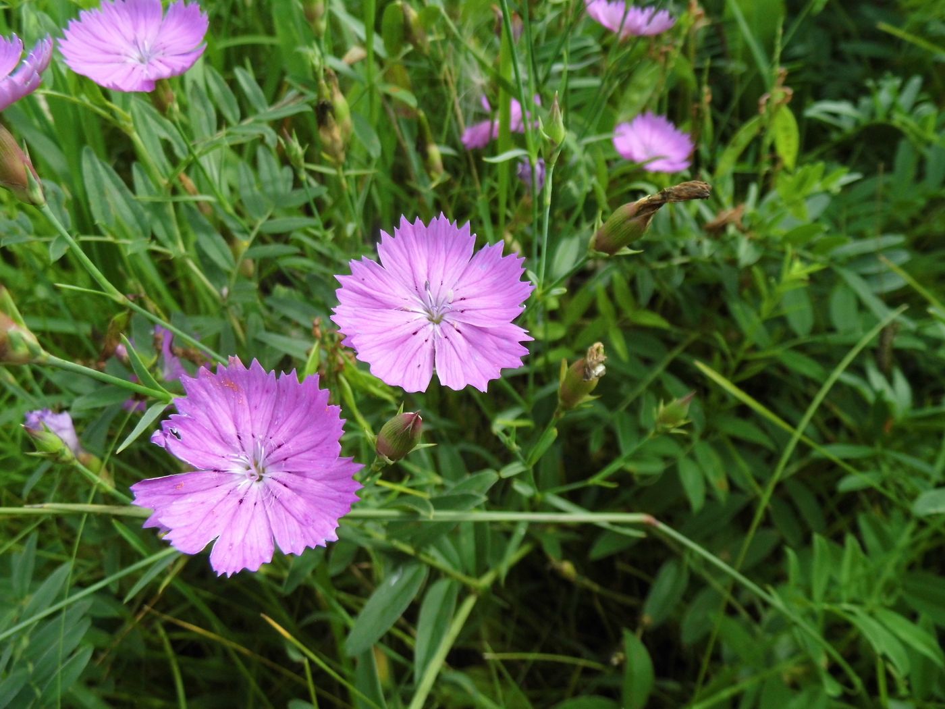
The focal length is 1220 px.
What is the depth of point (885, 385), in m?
0.256
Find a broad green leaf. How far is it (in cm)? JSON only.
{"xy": [434, 622], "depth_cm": 22.8}
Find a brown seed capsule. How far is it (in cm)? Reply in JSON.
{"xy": [642, 215], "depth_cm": 19.6}
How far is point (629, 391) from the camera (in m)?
0.267
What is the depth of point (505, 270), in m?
0.202
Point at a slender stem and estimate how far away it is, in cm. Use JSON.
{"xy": [359, 516], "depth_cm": 20.6}
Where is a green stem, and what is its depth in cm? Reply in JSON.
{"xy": [761, 595], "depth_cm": 22.7}
